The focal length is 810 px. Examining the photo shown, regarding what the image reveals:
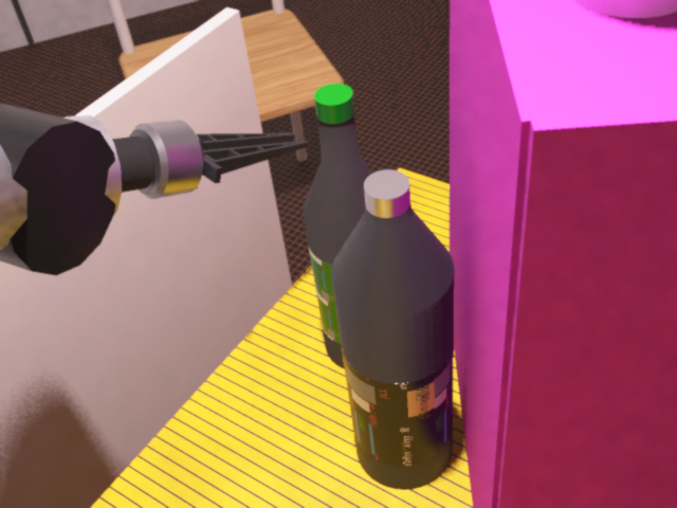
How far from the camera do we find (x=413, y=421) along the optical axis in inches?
25.18

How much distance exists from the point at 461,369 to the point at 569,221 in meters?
0.398

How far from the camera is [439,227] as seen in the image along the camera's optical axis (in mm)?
948

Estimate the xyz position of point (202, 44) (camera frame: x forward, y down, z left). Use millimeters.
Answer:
(999, -258, 168)

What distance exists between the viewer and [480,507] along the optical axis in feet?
2.017

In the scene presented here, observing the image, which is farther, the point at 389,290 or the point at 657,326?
the point at 389,290

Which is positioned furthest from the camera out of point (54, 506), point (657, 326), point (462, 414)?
point (54, 506)

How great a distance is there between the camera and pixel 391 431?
25.55 inches

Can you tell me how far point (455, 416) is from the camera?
761 mm

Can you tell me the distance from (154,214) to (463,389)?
49.6cm

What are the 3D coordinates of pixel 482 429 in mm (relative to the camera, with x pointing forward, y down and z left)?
(559, 121, -100)

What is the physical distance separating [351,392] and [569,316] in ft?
0.956

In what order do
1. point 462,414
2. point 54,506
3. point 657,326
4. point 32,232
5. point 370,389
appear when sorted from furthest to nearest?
point 54,506 → point 462,414 → point 370,389 → point 32,232 → point 657,326

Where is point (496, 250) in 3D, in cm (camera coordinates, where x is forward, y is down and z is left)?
(42.3, -0.2, -8.2)

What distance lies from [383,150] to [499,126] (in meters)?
1.954

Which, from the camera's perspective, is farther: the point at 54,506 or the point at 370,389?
the point at 54,506

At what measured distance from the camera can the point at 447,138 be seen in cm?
233.6

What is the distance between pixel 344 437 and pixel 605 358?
0.387 metres

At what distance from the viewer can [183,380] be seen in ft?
3.968

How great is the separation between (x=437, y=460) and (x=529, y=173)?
1.391 feet

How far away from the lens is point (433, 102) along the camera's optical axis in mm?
2471

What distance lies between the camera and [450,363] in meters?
0.627
